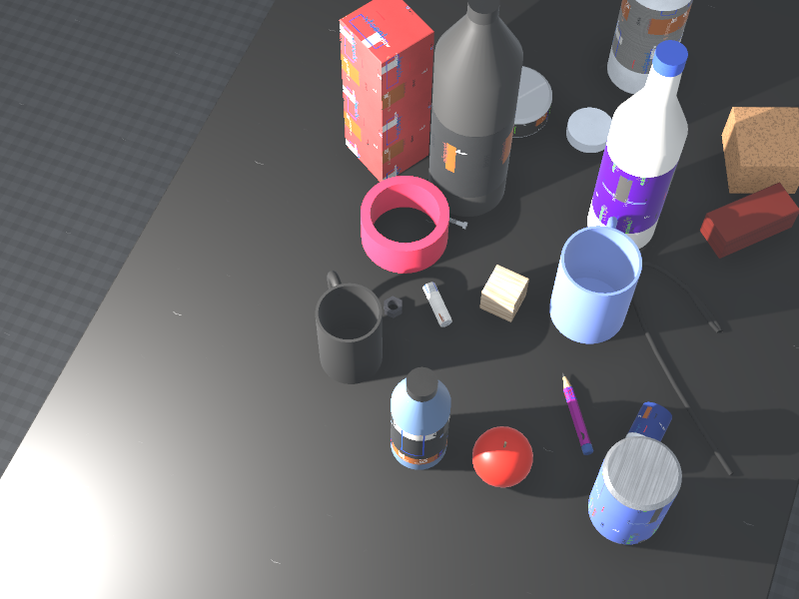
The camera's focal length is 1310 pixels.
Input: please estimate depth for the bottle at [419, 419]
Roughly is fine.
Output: 123 centimetres
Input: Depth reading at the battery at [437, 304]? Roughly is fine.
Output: 141 centimetres
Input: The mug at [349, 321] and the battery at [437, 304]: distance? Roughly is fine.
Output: 10 centimetres
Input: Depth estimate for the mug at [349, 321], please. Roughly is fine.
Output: 139 centimetres
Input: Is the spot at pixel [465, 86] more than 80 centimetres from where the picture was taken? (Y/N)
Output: Y
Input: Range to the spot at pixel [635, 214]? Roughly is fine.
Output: 139 centimetres
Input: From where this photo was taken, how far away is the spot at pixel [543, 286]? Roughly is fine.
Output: 144 centimetres
